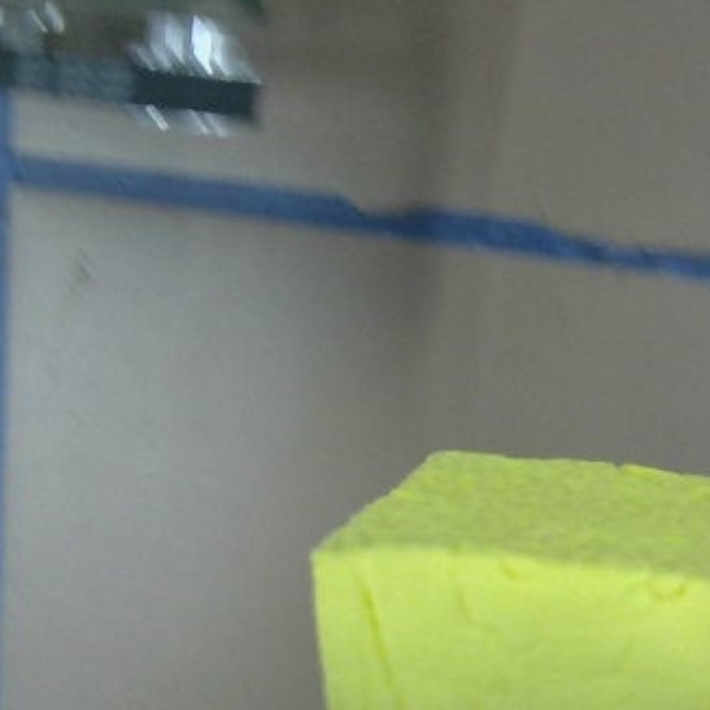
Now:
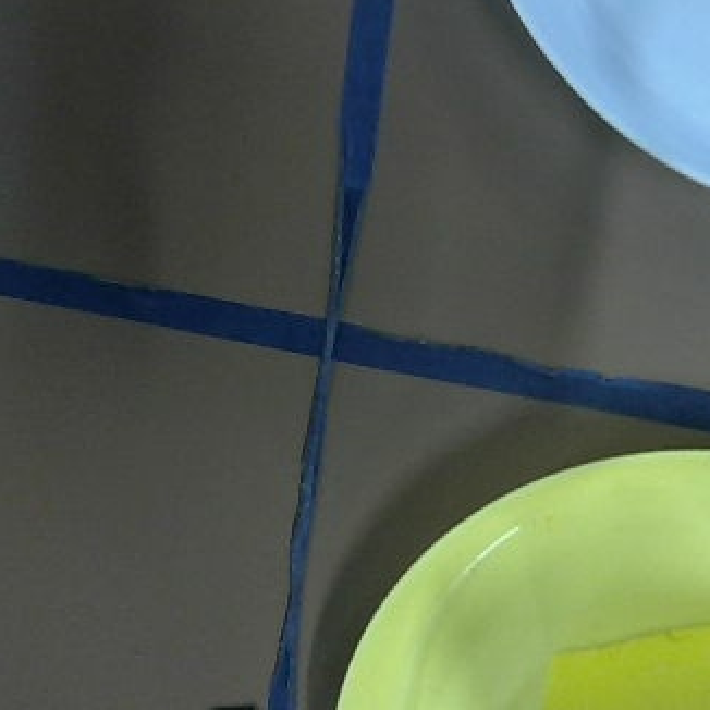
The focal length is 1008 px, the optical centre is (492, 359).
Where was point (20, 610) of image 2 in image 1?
out of view
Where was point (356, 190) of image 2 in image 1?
out of view
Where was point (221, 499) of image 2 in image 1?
out of view
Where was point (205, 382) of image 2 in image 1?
out of view
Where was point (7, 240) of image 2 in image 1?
out of view
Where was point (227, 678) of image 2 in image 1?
out of view
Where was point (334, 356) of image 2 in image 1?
out of view
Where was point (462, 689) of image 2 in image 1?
out of view
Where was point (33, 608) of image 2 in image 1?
out of view
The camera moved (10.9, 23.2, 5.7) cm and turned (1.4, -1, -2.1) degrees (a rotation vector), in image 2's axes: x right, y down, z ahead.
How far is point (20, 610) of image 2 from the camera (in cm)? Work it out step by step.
In image 1: out of view, so can't triangulate
Depth by eye ~ 29.0 cm
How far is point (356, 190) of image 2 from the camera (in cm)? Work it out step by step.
In image 1: out of view, so can't triangulate
Depth by eye ~ 24.8 cm
